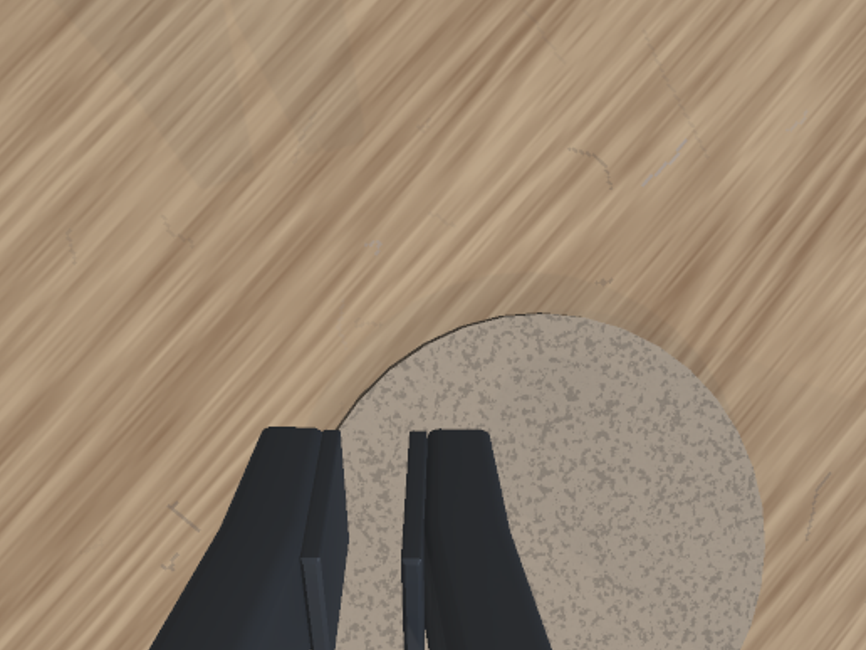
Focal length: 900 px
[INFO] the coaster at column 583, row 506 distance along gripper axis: 1.0 in
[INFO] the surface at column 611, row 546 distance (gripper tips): 2.3 in
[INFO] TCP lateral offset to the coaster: 1.3 in right
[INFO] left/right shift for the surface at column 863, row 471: 3.5 in right
